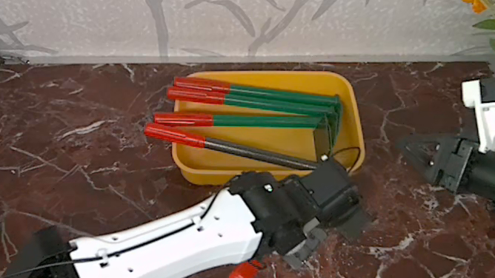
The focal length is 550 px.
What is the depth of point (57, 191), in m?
1.025
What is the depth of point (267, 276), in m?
0.914
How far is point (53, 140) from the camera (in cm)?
109.9
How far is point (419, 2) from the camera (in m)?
1.169
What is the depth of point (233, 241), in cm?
53.0
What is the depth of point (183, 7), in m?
1.170
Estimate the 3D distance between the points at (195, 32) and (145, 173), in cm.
35.5
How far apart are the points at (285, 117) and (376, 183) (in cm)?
22.1
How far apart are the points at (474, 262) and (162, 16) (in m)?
0.775
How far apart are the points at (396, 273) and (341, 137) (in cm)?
27.4
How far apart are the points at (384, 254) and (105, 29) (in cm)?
74.7
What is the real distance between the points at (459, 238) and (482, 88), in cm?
40.2
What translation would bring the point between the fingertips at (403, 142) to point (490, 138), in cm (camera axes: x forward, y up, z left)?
-7.1, 0.9, -8.3
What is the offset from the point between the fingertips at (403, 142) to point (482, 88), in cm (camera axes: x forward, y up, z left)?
-6.9, 7.0, -7.4
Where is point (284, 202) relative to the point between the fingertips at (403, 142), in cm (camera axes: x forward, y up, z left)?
-16.6, -5.2, 17.6
